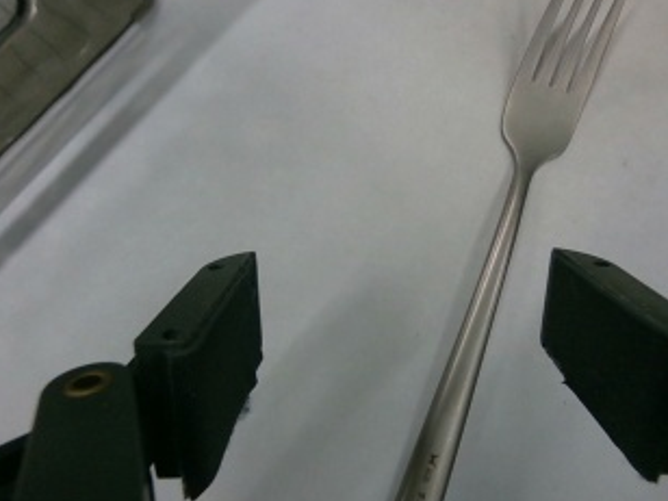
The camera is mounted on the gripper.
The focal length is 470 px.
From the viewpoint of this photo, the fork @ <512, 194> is 14.6 cm away.
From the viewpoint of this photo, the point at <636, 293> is 7.6 cm away.
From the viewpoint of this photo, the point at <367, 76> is 15.7 cm away.
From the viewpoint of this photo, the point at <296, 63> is 16.0 cm away.
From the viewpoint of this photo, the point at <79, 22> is 14.6 cm away.
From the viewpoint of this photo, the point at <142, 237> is 15.3 cm away.
